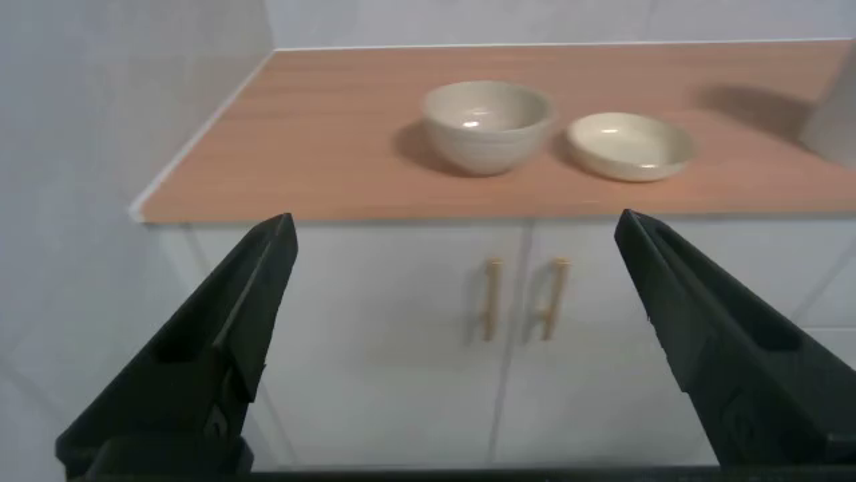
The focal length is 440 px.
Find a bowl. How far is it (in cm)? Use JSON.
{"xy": [488, 115], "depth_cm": 53.9}
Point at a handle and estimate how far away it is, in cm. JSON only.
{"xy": [559, 263], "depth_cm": 51.0}
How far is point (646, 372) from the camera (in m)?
0.67
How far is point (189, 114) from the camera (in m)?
0.53
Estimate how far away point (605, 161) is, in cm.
48.1
